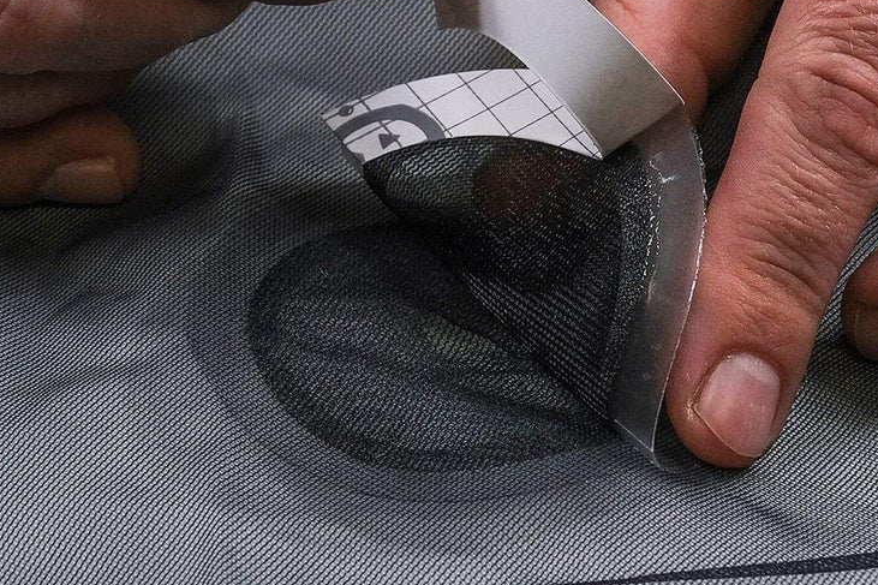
> The black mesh patch at [405, 358] — depth, in centimetres? A rough figure will do. Write numbers in words.
twenty-eight centimetres
> How far into the scene is pixel [541, 574], counting from the camera, in centimetres? A rough figure will do. Write numbers in words.
twenty-five centimetres
> How far is pixel [143, 377] from where the picture was taken, in centimetres? A rough figure will do. Write numbers in words.
twenty-seven centimetres
> depth from camera for pixel [451, 356]
In centimetres, please. A rough figure will do. Write numbers in words.
twenty-eight centimetres
> How much is the distance from the black mesh patch at [405, 358] to pixel [143, 377], in centimetres? A rough figure will do. Write numbers in words.
three centimetres
